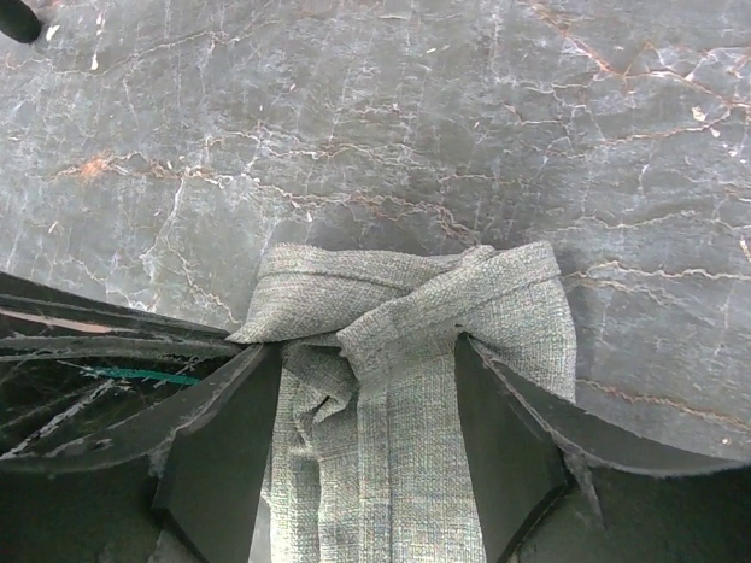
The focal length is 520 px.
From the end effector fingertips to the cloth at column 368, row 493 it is 46 millimetres.
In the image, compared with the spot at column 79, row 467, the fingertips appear higher.
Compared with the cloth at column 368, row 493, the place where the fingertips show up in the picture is higher.
